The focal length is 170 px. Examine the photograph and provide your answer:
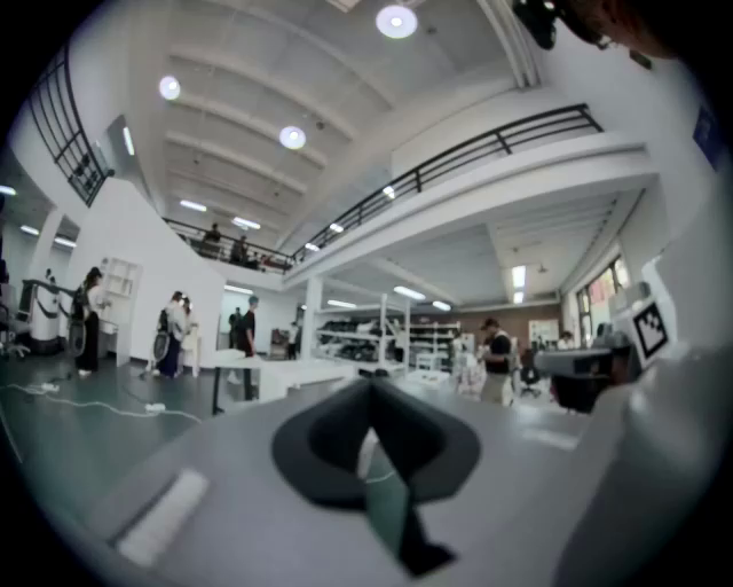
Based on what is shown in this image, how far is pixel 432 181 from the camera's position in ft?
7.172

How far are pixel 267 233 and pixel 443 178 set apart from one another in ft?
27.647

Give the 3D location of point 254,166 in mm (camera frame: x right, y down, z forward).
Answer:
(-3725, -4243, 4319)

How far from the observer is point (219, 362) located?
4.510ft

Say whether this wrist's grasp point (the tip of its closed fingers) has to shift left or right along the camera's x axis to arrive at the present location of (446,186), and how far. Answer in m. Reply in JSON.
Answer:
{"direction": "right", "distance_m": 0.856}

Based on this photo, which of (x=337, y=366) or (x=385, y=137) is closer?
(x=337, y=366)

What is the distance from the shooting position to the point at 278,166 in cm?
472.5

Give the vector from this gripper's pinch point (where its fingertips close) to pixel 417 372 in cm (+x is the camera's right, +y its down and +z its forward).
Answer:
(92.3, 138.5, 284.5)

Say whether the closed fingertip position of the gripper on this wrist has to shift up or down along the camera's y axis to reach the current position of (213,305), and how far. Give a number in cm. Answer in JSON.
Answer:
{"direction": "down", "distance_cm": 18.9}

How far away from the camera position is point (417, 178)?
2257 millimetres

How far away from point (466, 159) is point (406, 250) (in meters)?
1.703

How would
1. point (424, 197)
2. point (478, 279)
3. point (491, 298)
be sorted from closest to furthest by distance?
point (424, 197)
point (478, 279)
point (491, 298)

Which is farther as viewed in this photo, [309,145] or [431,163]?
[309,145]

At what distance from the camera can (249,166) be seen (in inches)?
166.76

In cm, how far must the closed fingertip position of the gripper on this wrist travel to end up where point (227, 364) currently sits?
205.4

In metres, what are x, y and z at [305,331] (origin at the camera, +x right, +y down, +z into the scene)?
(-1.332, 0.808, 3.533)

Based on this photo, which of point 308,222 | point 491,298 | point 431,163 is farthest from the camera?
point 308,222

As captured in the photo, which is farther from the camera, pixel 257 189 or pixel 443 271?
pixel 257 189

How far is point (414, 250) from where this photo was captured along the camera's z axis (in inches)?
113.43

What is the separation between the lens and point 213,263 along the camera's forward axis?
4.039 m

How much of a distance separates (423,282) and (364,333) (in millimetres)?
2354

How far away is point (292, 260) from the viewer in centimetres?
609.6

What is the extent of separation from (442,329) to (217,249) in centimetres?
847.9

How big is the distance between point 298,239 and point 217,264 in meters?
4.164

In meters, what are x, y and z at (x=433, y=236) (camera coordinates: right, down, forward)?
(0.804, -0.700, 1.949)

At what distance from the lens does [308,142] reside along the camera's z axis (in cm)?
408.4

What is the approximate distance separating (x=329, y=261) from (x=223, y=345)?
476.6cm
